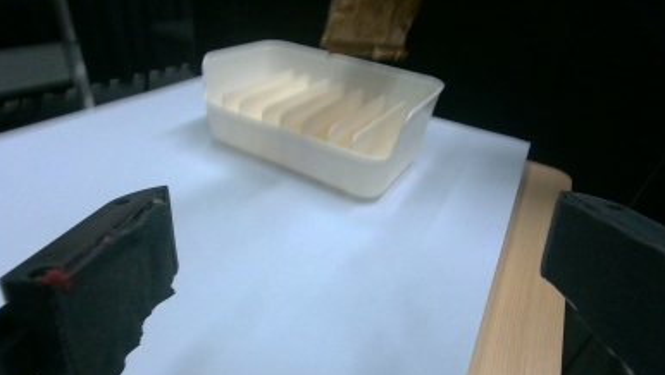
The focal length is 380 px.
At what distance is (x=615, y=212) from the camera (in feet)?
0.25

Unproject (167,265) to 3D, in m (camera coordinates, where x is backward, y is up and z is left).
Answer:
(-0.087, -0.018, 0.039)

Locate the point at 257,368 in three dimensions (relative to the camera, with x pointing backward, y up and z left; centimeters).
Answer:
(-20.9, -10.3, 4.2)

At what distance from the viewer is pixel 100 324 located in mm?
64

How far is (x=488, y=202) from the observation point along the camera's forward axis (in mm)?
380

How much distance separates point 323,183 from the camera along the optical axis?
37.6cm

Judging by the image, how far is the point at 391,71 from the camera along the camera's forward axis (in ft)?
1.37

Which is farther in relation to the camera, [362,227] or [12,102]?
[12,102]

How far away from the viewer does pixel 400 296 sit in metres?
0.27

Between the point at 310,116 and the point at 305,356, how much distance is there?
0.22 m

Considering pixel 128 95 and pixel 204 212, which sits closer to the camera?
pixel 204 212

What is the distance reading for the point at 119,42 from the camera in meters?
2.17

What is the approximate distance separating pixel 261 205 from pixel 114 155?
177 mm

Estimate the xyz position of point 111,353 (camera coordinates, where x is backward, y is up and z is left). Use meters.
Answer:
(-0.067, -0.031, 0.041)

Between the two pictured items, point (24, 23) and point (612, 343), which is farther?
point (24, 23)

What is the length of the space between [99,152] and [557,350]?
0.45m

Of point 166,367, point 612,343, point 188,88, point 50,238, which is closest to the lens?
point 612,343

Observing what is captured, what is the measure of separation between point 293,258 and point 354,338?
3.09 inches

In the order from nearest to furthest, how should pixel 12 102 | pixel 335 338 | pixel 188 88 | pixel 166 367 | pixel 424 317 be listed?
pixel 166 367, pixel 335 338, pixel 424 317, pixel 188 88, pixel 12 102

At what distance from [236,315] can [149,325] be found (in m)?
0.05

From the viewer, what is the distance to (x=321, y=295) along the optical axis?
258mm

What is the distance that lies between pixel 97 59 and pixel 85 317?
8.388ft

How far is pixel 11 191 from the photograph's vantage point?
0.32 metres
